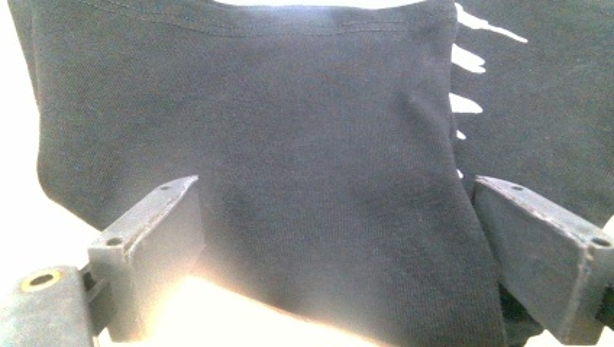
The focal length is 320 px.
How much distance separates the camera from the dark cloth @ (312, 109)? Answer: 106 mm
Along the viewing direction, how far away is pixel (433, 284)? Answer: 76 mm
Give the depth of pixel (407, 180) relative to the camera. Answer: 90 mm
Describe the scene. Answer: A dark piece of fabric, possibly a garment, lies folded on a bright, pale surface. It has a stitched edge at the top and white marks on the right. Two grey gripper fingers reach in from the lower left and right.
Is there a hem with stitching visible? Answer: Yes, along the top edge.
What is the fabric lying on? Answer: The fabric is lying on a bright, pale surface.
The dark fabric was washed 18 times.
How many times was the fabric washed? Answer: 18 times
